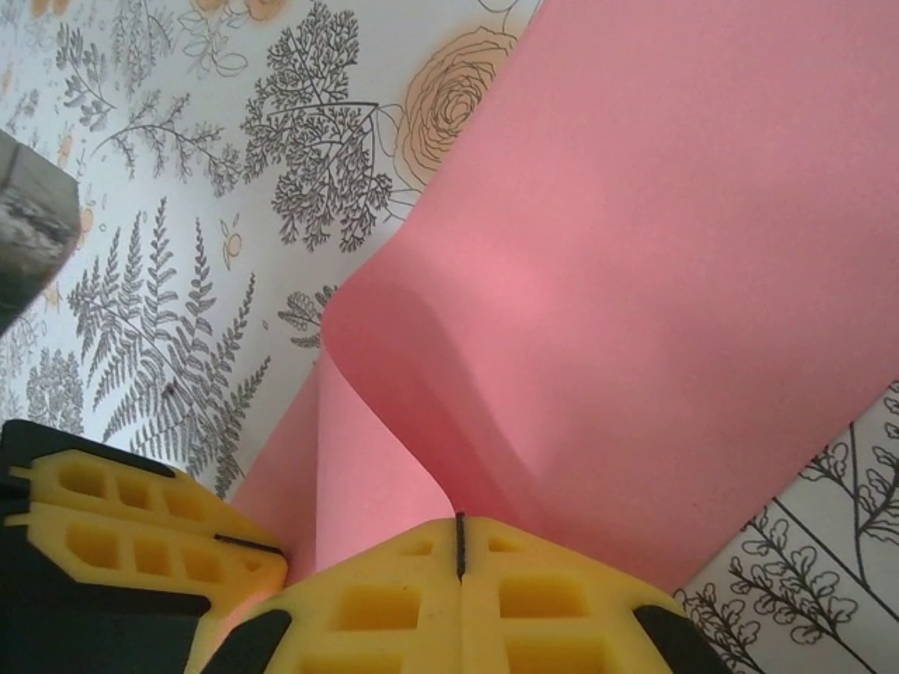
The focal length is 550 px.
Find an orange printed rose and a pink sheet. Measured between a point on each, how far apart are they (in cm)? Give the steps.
Orange printed rose: at (454, 80), depth ≈ 13.1 cm
Pink sheet: at (625, 315), depth ≈ 9.9 cm
Offset in the image plane ≈ 6.5 cm
Depth offset = 13.1 − 9.9 = 3.2 cm
Straight-line distance = √(offset in the image plane² + depth offset²) = √(6.5² + 3.2²) = 7.2 cm
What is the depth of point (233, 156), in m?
0.184
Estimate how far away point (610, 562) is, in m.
0.095
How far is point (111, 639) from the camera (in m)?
0.095
